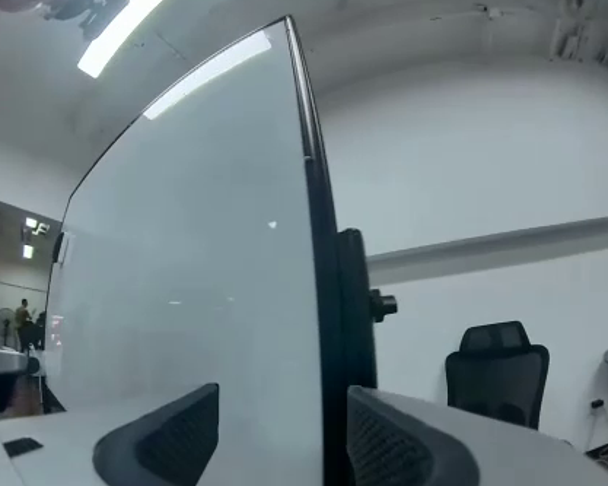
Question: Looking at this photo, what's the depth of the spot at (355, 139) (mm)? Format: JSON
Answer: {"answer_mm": 1755}

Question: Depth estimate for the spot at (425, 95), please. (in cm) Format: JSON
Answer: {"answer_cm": 163.2}

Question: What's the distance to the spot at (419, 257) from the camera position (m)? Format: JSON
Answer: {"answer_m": 1.274}

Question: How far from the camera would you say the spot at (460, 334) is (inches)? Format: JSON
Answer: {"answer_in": 40.5}

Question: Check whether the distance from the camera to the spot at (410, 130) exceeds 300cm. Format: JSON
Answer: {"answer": false}

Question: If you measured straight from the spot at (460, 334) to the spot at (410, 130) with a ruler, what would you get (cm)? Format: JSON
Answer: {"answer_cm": 145.1}

